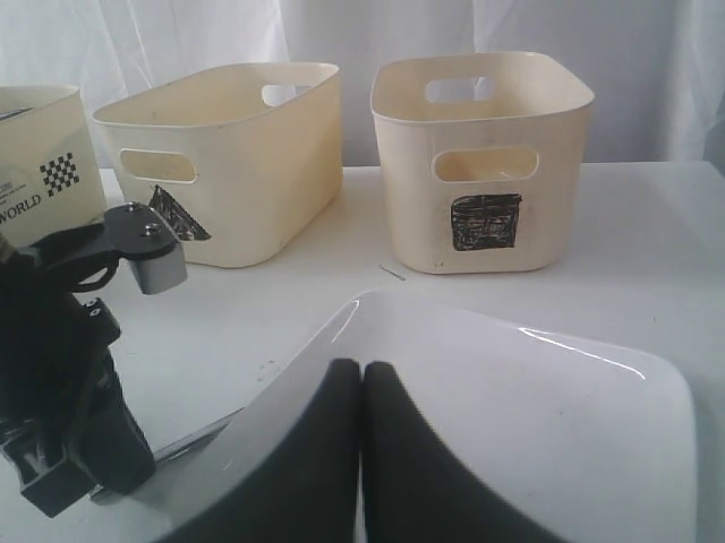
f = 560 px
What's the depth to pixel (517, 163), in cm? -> Close to 53.8 cm.
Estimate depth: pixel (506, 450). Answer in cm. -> About 32.6 cm.
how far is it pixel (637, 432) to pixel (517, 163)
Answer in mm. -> It's about 284 mm.
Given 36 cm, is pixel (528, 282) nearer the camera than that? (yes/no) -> No
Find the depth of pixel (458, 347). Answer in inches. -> It's about 15.9 in away.
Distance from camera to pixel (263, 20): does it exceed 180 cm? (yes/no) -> No
